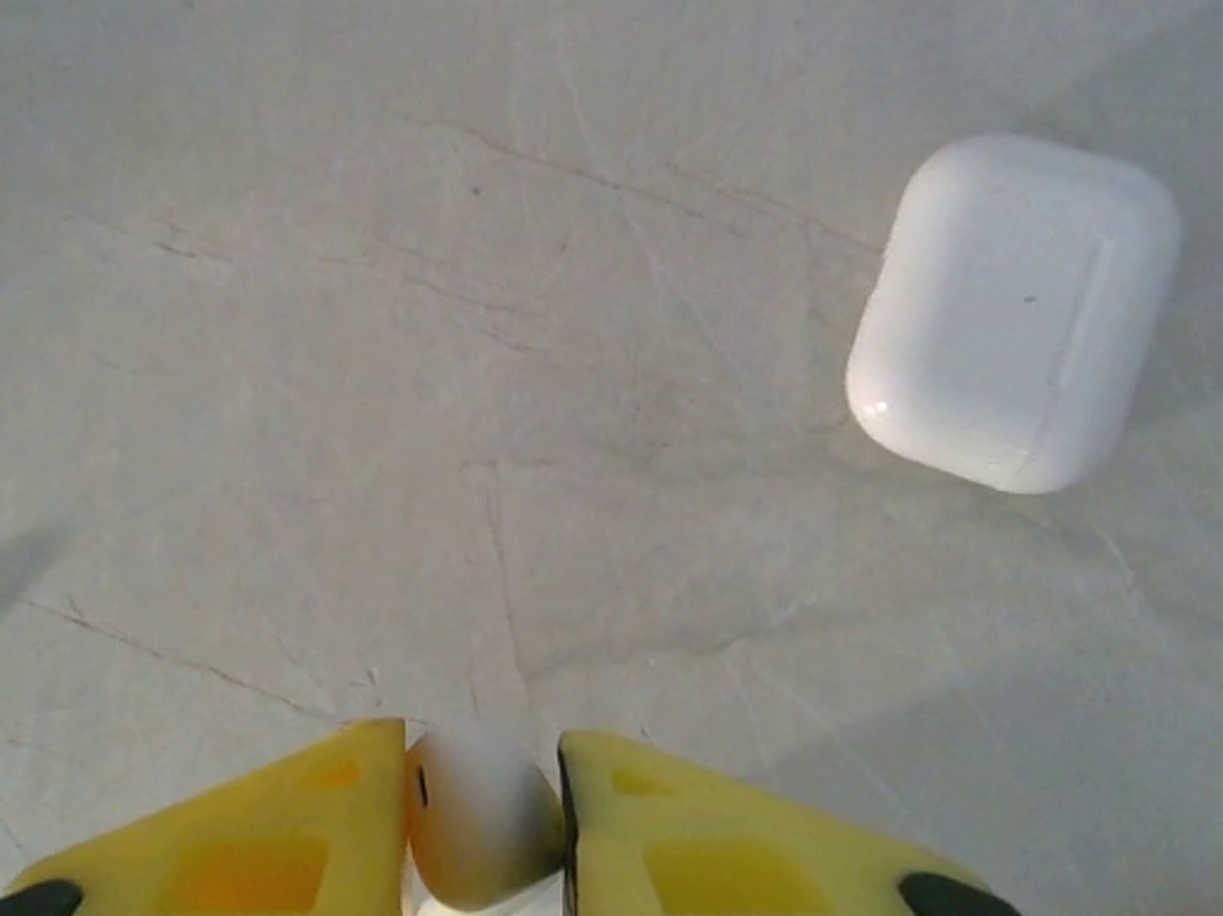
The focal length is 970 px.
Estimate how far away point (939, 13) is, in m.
0.184
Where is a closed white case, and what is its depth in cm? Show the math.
Pixel: (1015, 310)
Endpoints: (959, 475), (1067, 148)
Span in the image = sqrt((1067 - 959)^2 + (475 - 148)^2) = 344 px
True span ≈ 5.8 cm
Depth = focal length * true span / span in the image = 970 * 5.8 / 344 = 16.4 cm
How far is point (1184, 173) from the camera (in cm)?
17.6
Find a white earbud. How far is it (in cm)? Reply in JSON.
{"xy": [477, 831], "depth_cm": 8.0}
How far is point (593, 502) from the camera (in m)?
0.187
